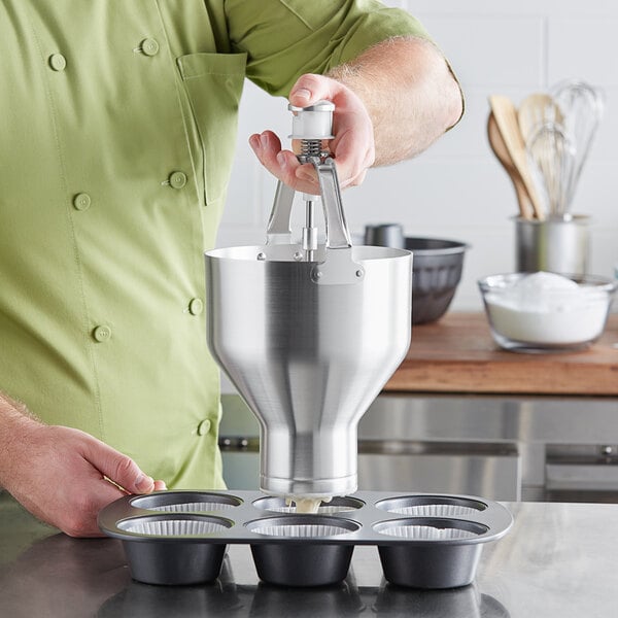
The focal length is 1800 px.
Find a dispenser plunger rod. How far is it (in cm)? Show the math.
Position in the image: (312, 152)
Opposite edges: (308, 260), (312, 105)
Size in pixels = √((312 − 308)² + (260 − 105)²) = 155 px
Real size ≈ 11.6 cm
Depth = focal length × real size ÷ size in pixels = 1800 × 11.6 ÷ 155 = 134.7 cm
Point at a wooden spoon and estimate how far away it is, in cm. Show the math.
Position in the image: (515, 145)
Opposite edges: (498, 95), (541, 219)
Size in pixels = √((541 − 498)² + (219 − 95)²) = 131 px
Real size ≈ 19.2 cm
Depth = focal length × real size ÷ size in pixels = 1800 × 19.2 ÷ 131 = 263.8 cm
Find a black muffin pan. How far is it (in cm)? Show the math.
Position in the image: (303, 540)
Opposite edges: (102, 530), (504, 534)
Size in pixels = √((504 − 102)² + (534 − 530)²) = 402 px
Real size ≈ 31.1 cm
Depth = focal length × real size ÷ size in pixels = 1800 × 31.1 ÷ 402 = 139.3 cm
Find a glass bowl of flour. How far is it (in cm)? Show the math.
Position in the image: (546, 310)
Opposite edges: (485, 310), (610, 309)
Size in pixels = √((610 − 485)² + (310 − 309)²) = 125 px
Real size ≈ 16.2 cm
Depth = focal length × real size ÷ size in pixels = 1800 × 16.2 ÷ 125 = 233.3 cm
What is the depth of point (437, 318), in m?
2.559
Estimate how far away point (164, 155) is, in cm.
176.8
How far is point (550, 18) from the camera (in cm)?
270.9
